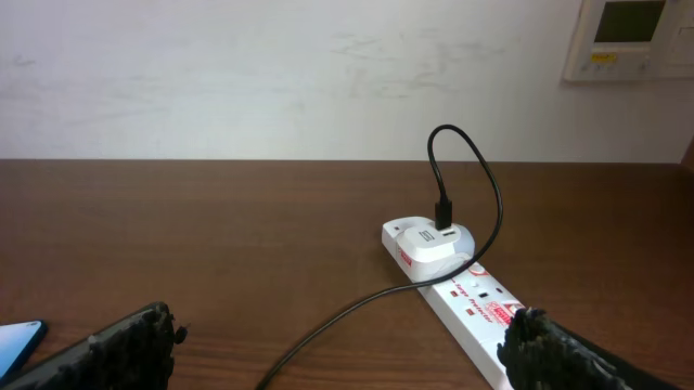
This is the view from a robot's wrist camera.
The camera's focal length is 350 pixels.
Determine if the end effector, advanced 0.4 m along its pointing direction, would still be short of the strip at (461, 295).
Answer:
no
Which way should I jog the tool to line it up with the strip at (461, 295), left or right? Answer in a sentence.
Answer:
In the photo, the strip at (461, 295) is found to the right of the gripper.
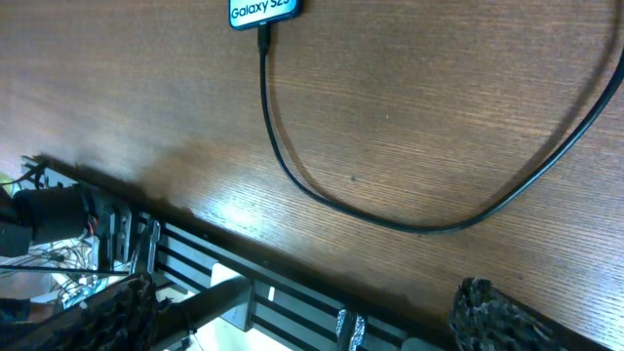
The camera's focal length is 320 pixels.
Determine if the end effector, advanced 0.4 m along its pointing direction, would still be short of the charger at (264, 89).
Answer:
no
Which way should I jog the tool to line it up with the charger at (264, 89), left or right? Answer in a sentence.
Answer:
In the photo, the charger at (264, 89) is found to the left of the gripper.
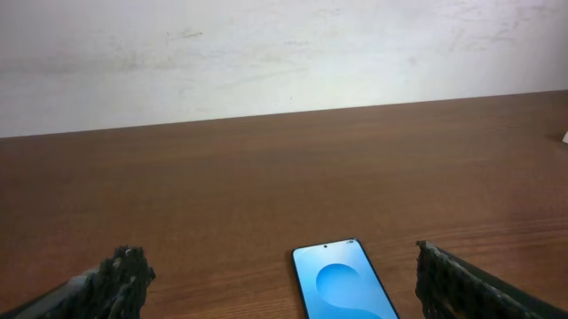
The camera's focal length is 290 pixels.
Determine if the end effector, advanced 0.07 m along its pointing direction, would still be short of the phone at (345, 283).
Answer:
yes
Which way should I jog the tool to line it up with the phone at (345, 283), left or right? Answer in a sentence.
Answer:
In the photo, the phone at (345, 283) is found to the right of the gripper.
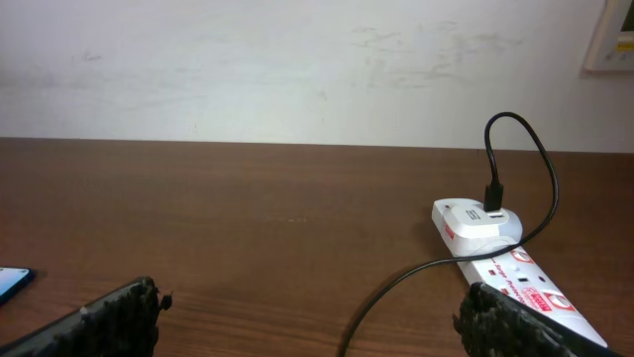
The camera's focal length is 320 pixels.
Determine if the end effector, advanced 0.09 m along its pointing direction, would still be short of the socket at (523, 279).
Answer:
yes
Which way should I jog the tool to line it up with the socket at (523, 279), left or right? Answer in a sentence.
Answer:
In the photo, the socket at (523, 279) is found to the right of the gripper.
